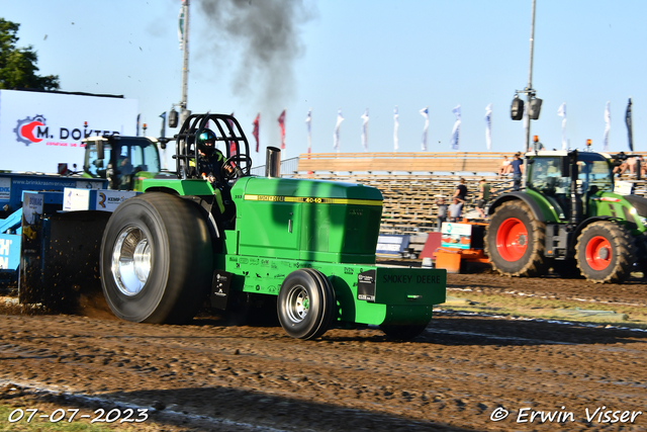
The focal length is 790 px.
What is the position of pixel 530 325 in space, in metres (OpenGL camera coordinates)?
(2.24, -1.18, -8.52)

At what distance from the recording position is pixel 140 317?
738 cm

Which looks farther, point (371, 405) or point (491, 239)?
point (491, 239)

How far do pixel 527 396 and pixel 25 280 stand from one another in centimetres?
541

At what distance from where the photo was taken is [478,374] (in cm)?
542

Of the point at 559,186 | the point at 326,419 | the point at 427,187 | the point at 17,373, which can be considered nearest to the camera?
the point at 326,419

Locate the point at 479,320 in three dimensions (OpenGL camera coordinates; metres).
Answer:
(1.76, -1.17, -8.86)

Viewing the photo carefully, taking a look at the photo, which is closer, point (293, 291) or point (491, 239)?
point (293, 291)

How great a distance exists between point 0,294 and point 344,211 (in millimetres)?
4649

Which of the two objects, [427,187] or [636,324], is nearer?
[636,324]

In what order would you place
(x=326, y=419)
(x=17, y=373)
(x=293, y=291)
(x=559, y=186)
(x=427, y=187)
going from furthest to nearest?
(x=427, y=187) > (x=559, y=186) > (x=293, y=291) > (x=17, y=373) > (x=326, y=419)

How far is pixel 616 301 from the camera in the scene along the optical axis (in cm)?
1155

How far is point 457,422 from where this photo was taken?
411 centimetres

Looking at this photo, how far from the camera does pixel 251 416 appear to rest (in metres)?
4.09

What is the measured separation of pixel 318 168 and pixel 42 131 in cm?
1213

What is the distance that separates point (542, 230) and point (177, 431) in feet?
39.4

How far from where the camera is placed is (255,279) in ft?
23.6

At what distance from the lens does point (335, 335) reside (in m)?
7.23

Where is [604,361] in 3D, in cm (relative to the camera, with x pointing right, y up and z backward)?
(220, -114, -617)

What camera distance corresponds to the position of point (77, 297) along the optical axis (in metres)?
8.43

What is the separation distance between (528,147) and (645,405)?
61.3ft

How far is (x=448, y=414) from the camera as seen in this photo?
14.0 feet

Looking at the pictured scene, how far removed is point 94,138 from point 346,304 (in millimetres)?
10536
